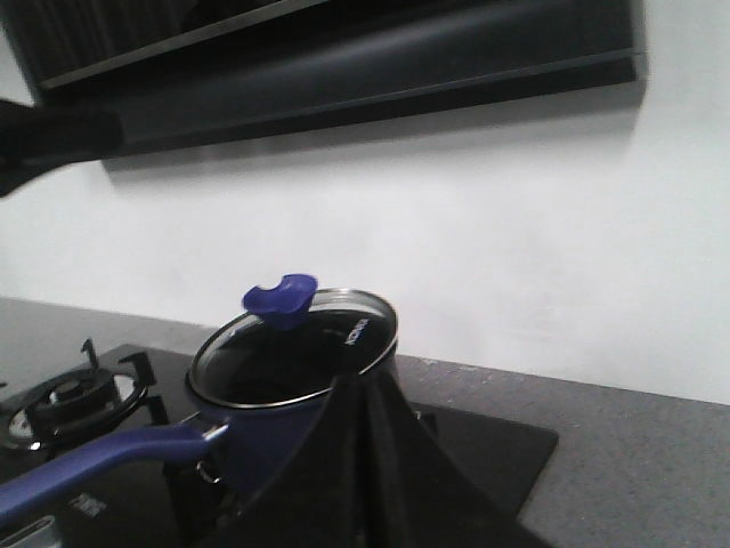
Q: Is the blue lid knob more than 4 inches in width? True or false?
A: false
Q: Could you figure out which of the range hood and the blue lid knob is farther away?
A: the range hood
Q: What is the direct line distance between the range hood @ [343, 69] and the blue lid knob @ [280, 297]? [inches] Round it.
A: 11 inches
